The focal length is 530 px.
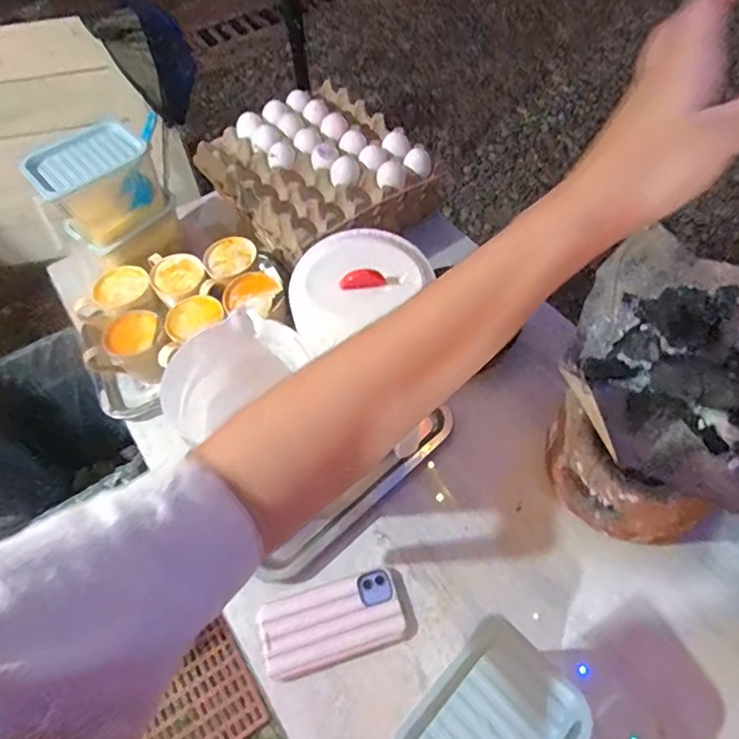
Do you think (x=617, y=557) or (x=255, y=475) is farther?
(x=617, y=557)

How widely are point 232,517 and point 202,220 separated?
2.368ft

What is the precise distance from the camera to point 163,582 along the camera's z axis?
0.736 feet

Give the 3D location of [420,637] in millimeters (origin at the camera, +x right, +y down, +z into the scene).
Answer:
(54, 286, 567)

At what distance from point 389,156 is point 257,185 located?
20.2cm

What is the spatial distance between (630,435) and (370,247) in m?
0.287

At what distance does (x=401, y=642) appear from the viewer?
565 mm

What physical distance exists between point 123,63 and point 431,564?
1.171m

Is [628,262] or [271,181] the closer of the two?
[628,262]

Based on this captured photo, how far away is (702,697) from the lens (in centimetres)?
52.6

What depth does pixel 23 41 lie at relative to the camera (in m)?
1.004

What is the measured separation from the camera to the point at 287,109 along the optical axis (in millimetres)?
839

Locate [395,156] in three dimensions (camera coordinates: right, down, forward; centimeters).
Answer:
(3.9, -32.2, 80.7)

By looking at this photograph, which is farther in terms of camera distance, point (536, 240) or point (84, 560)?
point (536, 240)

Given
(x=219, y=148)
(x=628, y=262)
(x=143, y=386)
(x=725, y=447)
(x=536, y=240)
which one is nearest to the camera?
(x=536, y=240)

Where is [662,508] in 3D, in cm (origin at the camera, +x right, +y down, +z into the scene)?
(28.3, 13.4, 51.5)

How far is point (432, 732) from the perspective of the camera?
436mm

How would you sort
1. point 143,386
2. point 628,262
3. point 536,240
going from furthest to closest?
point 143,386
point 628,262
point 536,240

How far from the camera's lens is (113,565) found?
8.50 inches

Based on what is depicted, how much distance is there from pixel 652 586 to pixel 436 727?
11.52 inches

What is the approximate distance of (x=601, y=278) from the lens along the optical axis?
0.525m

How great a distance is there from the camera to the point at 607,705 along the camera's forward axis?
1.748 feet

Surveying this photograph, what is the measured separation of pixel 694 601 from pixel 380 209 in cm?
63.4
